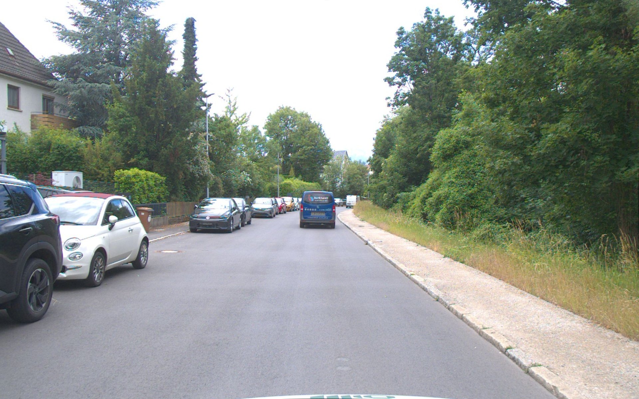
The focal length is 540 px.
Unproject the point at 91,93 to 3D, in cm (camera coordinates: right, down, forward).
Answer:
(-1650, -695, 3806)

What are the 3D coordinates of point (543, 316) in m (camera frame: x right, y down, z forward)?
(2.78, 1.46, 6.83)

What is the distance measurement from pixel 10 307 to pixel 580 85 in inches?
466

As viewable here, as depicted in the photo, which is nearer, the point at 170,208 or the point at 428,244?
the point at 428,244

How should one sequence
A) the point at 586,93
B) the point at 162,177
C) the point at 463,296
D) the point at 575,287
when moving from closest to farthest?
the point at 575,287 < the point at 463,296 < the point at 586,93 < the point at 162,177

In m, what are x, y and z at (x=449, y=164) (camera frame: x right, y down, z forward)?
(6.16, -1.49, 26.45)

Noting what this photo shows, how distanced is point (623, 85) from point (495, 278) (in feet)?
22.8

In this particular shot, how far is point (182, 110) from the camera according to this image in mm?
26434

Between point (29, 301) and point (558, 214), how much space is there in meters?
17.0

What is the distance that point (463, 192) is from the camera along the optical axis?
24.9 m

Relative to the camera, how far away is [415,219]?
2375cm

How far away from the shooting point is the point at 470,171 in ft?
84.6

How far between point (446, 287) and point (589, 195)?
737cm

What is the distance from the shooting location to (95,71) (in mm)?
36569

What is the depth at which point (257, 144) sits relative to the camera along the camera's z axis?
63065mm

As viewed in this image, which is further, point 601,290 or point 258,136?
point 258,136

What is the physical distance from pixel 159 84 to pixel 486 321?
23265 mm

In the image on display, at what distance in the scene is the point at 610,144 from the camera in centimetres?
1341

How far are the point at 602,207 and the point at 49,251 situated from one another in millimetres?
13374

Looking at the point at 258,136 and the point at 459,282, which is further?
the point at 258,136

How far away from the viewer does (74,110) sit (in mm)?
40761

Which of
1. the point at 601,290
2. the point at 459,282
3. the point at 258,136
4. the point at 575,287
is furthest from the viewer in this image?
the point at 258,136

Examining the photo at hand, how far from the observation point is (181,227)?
25.2m
